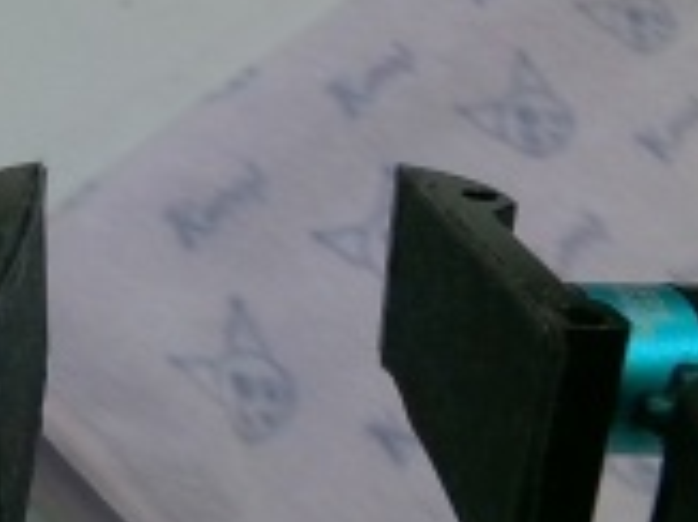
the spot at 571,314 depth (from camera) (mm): 81
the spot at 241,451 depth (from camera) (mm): 185
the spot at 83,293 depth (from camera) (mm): 193
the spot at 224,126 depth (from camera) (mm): 225
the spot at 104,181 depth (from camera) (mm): 208
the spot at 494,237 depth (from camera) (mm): 94
